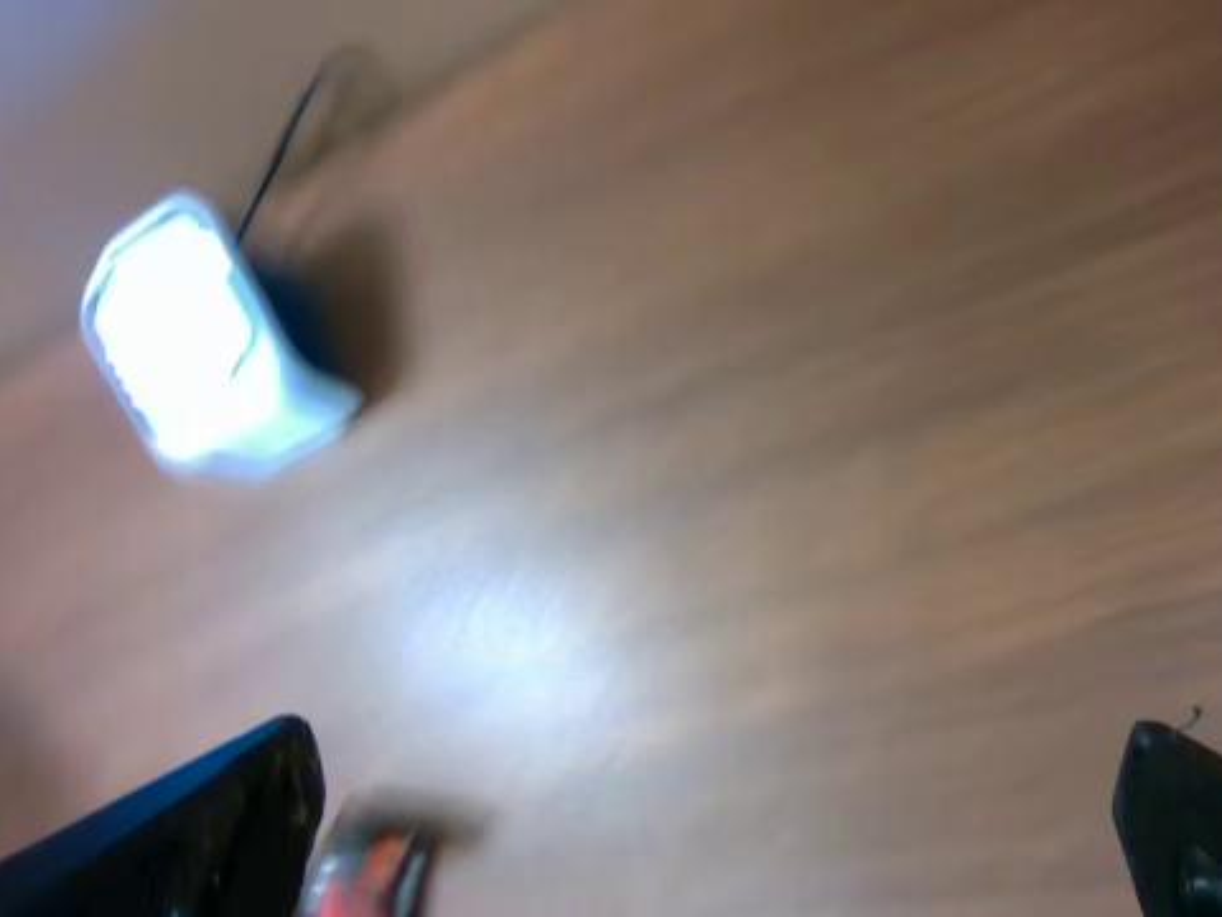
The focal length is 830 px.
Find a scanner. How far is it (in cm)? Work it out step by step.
Pixel: (202, 332)
Opposite edges: (137, 219), (283, 470)
Span in pixels = √((283 - 137)² + (470 - 219)²) = 290 px
Physical span ≈ 15.5 cm
Depth = focal length · physical span / span in pixels = 830 · 15.5 / 290 = 44.4 cm
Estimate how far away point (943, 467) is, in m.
0.36
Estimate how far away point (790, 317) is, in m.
0.39
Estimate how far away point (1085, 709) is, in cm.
32.8
